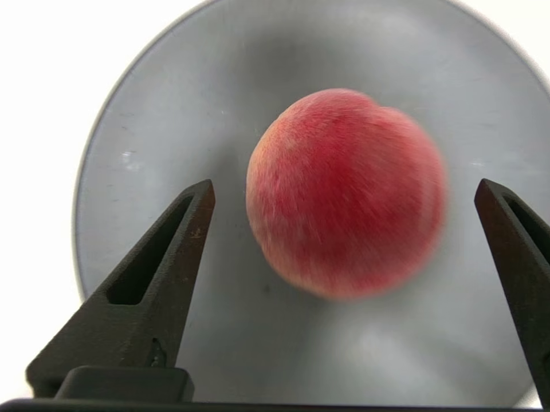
* **deeper object, pixel (43, 205) vs the peach at pixel (345, 191):** pixel (43, 205)
* **distance from the peach at pixel (345, 191) to pixel (476, 316):** 3.4 inches
* **camera-to-pixel (476, 316) distance:** 6.5 inches
* **sensor-to-pixel (456, 224) distance:** 6.9 inches
* **estimated 3D distance, pixel (348, 25) to pixel (93, 352):** 7.1 inches
* **pixel (456, 264) compared to pixel (93, 352), nearer:** pixel (93, 352)
* **pixel (538, 208) distance from pixel (43, 205):** 9.8 inches
